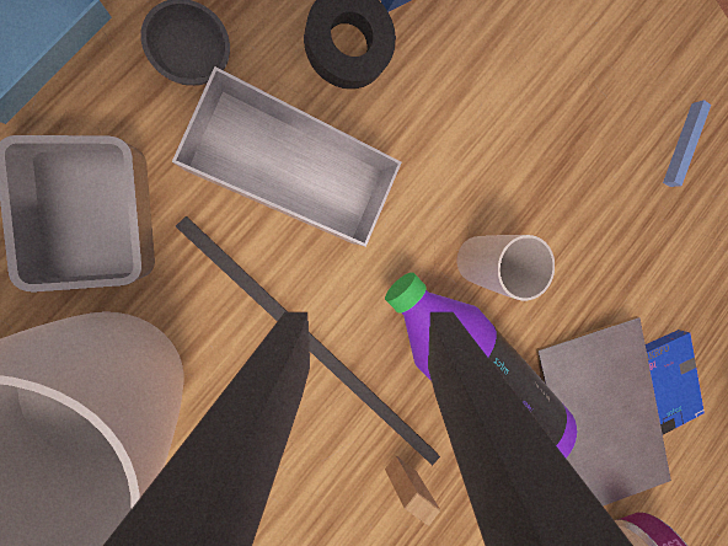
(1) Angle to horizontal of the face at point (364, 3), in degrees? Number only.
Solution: 0
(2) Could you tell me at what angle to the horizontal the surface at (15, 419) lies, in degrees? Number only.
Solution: 83
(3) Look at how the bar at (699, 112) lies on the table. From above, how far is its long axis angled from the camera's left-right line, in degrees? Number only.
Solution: 68
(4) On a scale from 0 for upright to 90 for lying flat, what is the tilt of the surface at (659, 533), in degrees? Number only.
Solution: 10
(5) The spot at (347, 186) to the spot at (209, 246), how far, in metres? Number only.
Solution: 0.11
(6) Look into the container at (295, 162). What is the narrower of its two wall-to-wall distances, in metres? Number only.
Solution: 0.06
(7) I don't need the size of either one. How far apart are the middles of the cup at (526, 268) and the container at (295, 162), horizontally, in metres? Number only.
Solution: 0.18
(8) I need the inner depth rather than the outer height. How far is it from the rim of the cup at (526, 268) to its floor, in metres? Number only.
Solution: 0.06
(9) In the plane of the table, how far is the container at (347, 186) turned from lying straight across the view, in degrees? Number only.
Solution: 24
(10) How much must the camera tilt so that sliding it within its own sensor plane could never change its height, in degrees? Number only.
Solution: 16
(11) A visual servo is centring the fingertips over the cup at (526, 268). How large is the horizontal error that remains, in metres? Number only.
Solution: 0.15
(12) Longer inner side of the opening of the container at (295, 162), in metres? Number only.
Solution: 0.13
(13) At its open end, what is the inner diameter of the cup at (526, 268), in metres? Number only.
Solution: 0.04
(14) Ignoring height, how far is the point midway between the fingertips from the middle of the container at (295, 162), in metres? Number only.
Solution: 0.08
